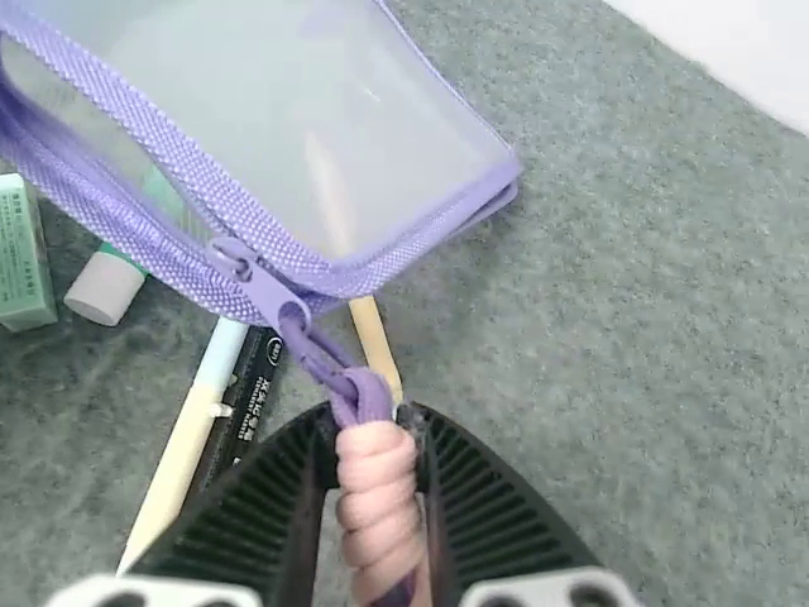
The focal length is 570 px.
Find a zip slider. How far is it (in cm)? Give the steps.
Location: (231, 256)
Edge pixels: (215, 238), (305, 333)
Apparent size = √((305 - 215)² + (333 - 238)²) = 131 px
Actual size ≈ 3.2 cm
Distance = focal length × actual size / apparent size = 570 × 3.2 / 131 = 13.9 cm
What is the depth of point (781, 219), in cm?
35.5
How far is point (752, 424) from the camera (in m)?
0.282
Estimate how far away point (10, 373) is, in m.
0.202
